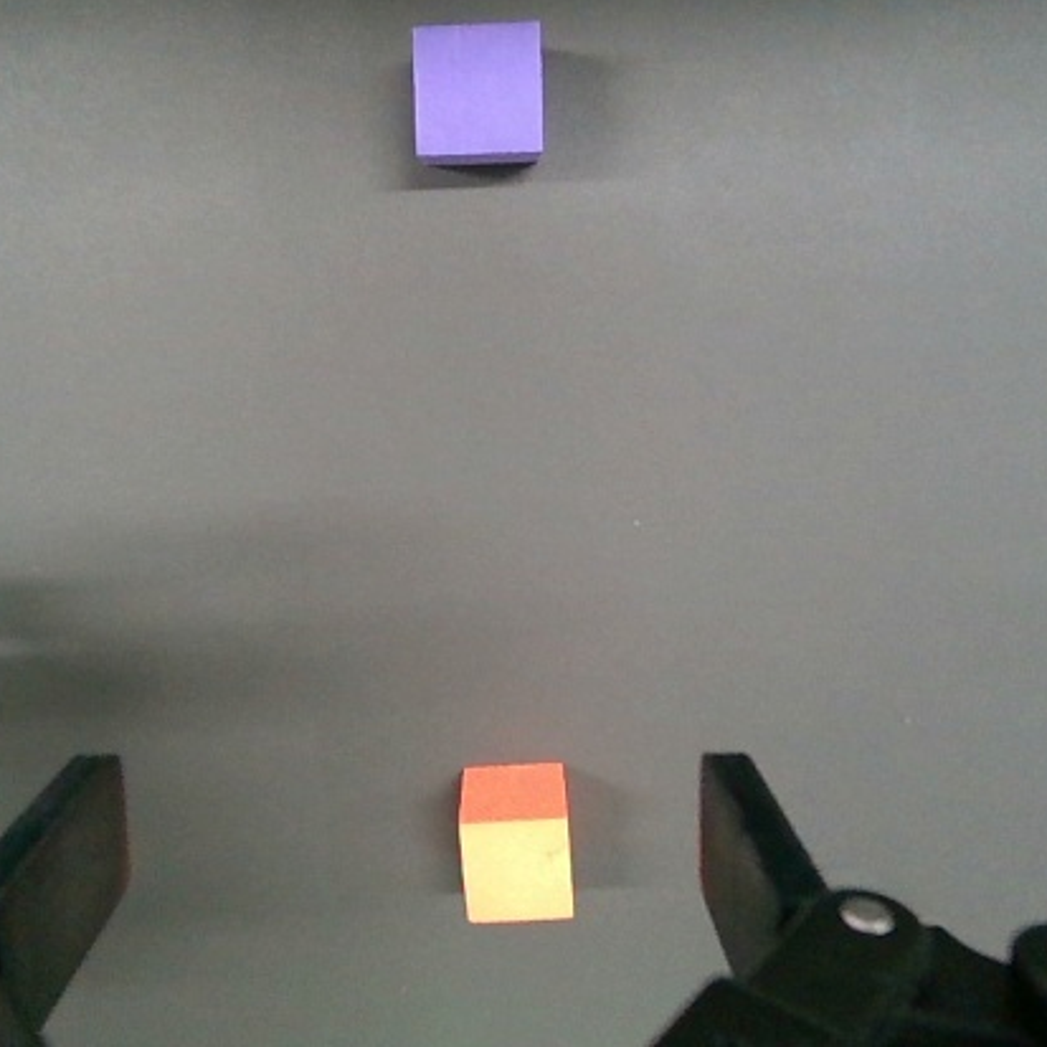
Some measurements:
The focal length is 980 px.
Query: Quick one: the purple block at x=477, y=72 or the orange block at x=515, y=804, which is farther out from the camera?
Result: In terms of distance to the camera, between the orange block at x=515, y=804 and the purple block at x=477, y=72 the larger belongs to the orange block.
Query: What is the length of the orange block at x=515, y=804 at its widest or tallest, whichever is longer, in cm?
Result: In real life, the orange block at x=515, y=804 is about 8.4 centimeters long.
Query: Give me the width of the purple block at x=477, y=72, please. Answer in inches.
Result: Width-wise, the purple block at x=477, y=72 comes in at 2.4 inches.
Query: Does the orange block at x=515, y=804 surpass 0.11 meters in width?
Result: No
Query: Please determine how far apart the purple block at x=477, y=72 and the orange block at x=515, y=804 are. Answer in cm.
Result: Measured in 3D, the distance from the purple block at x=477, y=72 to the orange block at x=515, y=804 is 39.2 centimeters.
